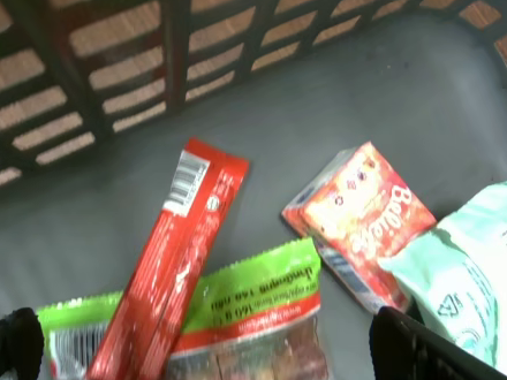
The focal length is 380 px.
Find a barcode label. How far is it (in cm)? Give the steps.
Location: (193, 166)
Opposite edges: (176, 213), (195, 157)
Apparent size = √((195 - 176)² + (213 - 157)²) = 59 px
Physical size ≈ 2.9 cm
Depth = focal length · physical size / apparent size = 380 · 2.9 / 59 = 18.7 cm
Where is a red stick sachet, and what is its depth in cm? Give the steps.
Location: (142, 334)
Opposite edges: (135, 268), (191, 293)
Apparent size = √((191 - 135)² + (293 - 268)²) = 61 px
Physical size ≈ 2.8 cm
Depth = focal length · physical size / apparent size = 380 · 2.8 / 61 = 17.4 cm
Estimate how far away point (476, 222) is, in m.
0.167
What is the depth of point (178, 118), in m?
0.195
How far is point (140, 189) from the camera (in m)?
0.193
